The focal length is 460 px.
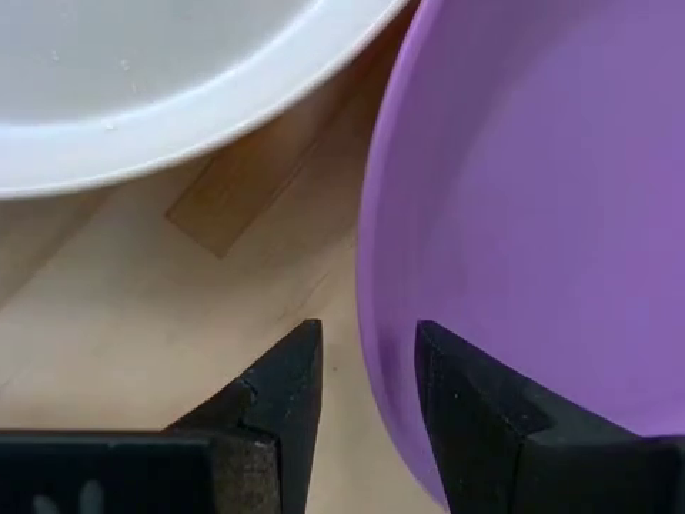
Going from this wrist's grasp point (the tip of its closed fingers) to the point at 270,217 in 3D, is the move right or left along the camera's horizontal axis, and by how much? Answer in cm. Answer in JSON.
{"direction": "left", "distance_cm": 2.5}

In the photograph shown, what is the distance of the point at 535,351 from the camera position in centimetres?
13.6

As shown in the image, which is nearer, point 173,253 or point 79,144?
point 79,144

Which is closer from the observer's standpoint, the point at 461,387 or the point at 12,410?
the point at 461,387

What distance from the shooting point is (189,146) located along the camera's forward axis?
8.6 centimetres

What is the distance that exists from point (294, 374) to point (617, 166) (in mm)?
108

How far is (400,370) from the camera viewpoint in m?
0.112

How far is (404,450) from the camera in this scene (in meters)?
0.113

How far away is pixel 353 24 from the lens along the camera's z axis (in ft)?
0.301

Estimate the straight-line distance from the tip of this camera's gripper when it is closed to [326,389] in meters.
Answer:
0.029

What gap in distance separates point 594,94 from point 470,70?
0.039 meters

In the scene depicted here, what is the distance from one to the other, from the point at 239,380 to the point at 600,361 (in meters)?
0.121

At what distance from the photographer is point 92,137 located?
0.286 feet

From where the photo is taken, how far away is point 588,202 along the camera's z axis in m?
0.129

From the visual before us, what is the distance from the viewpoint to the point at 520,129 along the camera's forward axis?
0.386 ft

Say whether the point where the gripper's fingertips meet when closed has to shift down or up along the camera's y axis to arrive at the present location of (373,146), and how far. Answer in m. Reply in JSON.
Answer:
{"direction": "up", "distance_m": 0.042}

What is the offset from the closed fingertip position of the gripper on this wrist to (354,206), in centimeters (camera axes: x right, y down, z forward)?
(-0.5, -3.3, 0.6)

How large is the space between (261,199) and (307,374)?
4.7 cm

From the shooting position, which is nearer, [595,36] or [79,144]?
[79,144]

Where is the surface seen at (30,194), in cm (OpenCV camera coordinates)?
(-5.6, -1.1, 8.1)

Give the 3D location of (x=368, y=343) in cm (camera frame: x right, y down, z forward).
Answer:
(0.6, 1.9, 10.3)

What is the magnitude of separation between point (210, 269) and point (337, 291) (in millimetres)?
33

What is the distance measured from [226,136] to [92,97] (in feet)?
0.090

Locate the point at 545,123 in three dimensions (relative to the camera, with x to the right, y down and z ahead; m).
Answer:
(0.052, -0.034, 0.119)

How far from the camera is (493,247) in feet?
0.409
